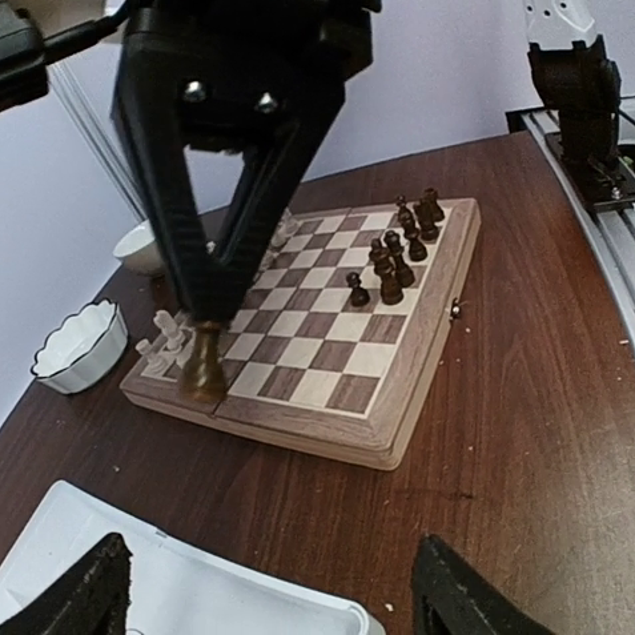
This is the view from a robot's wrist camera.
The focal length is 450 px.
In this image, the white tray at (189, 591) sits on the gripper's left.
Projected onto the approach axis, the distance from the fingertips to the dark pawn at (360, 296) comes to 0.270 m.
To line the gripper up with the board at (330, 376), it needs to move 0.041 m right.
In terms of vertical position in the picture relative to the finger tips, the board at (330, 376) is further up.
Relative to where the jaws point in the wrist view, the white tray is 0.171 m down.
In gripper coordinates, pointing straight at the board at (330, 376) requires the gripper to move down.
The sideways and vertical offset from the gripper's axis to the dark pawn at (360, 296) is 0.069 m right and 0.035 m down.
